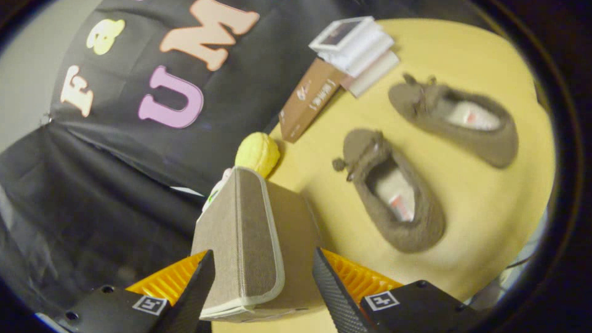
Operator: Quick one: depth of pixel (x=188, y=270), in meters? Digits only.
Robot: 0.093
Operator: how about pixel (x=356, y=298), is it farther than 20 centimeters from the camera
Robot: No
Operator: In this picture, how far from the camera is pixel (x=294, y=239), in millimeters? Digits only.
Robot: 281
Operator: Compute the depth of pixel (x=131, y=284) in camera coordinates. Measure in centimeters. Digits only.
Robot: 39.5
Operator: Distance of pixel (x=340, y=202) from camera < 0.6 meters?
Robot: Yes
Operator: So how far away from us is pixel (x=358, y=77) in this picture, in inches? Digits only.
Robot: 17.5
